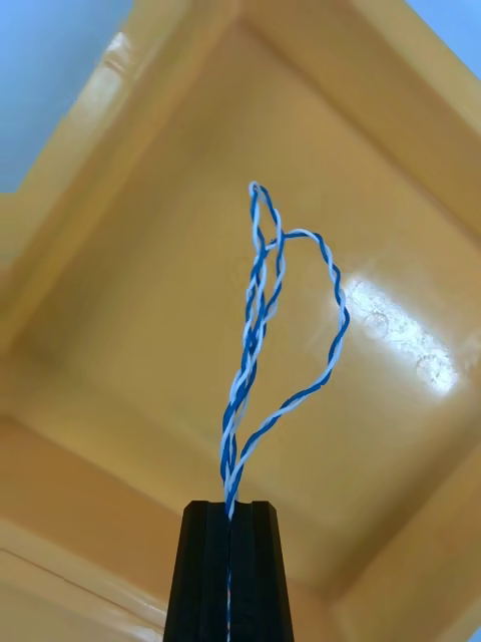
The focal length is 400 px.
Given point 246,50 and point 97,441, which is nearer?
point 246,50

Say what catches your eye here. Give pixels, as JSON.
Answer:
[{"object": "cable", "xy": [263, 311]}]

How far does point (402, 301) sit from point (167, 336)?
5.97 inches

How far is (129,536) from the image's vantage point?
0.234m

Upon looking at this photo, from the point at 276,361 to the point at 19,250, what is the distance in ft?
0.521

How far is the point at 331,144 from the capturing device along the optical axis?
0.230 m

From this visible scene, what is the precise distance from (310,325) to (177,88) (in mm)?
156

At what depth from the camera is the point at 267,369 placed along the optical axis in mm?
256

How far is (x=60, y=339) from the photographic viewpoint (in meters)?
0.240

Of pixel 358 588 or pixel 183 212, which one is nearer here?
pixel 183 212

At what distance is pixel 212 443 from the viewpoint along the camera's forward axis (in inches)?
10.42

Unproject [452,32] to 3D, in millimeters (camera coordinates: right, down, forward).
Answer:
(125, -164, 223)

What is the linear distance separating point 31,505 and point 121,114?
20.2cm

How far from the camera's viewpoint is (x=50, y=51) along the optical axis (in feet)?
0.672

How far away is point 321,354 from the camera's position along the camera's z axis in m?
0.258

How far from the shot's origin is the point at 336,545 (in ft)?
0.966

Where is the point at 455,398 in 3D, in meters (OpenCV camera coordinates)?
(0.157, 0.055, 0.276)

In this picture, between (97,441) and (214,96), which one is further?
(97,441)
